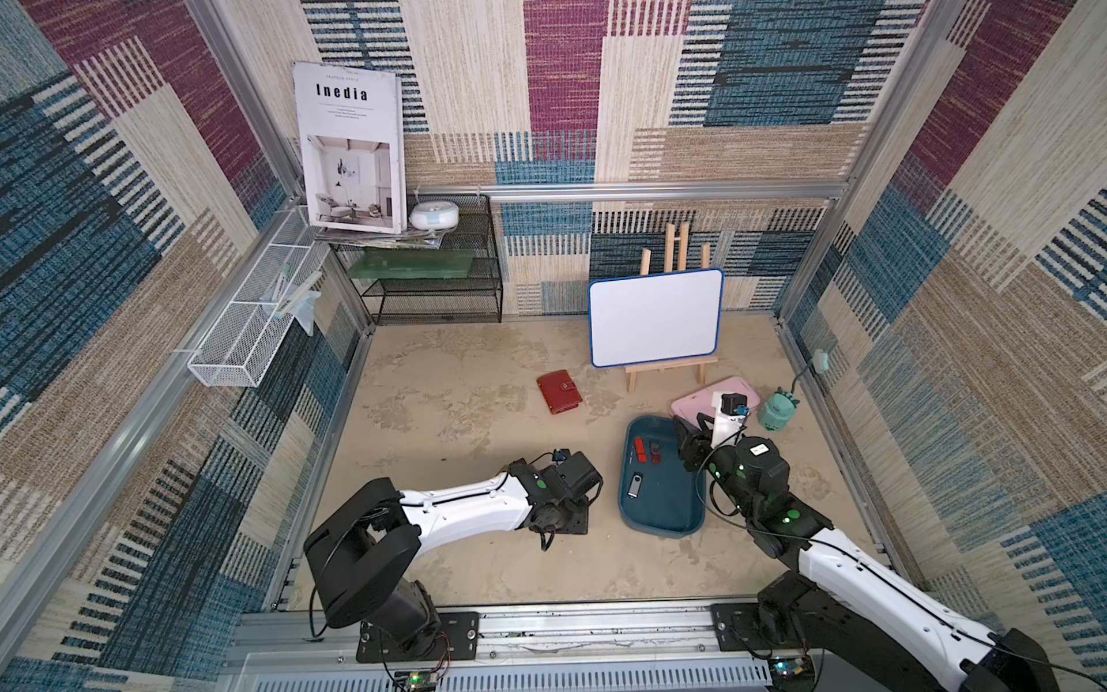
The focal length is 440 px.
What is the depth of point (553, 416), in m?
1.032
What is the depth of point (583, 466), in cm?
67.1
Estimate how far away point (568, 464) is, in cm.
68.1
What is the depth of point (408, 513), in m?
0.462
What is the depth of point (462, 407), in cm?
105.0
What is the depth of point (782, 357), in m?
1.144
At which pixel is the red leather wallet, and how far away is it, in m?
(562, 396), 1.058 m
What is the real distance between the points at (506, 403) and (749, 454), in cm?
59.8
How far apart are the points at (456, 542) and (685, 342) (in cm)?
69.7
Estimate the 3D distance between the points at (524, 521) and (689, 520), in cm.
42.6
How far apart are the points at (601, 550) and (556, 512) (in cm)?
26.6
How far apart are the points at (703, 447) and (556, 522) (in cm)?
26.8
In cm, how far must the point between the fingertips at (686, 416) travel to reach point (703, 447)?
10.7
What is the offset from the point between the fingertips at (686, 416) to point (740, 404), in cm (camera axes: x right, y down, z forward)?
4.5, -3.6, -13.1
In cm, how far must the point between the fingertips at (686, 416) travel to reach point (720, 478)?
14.9
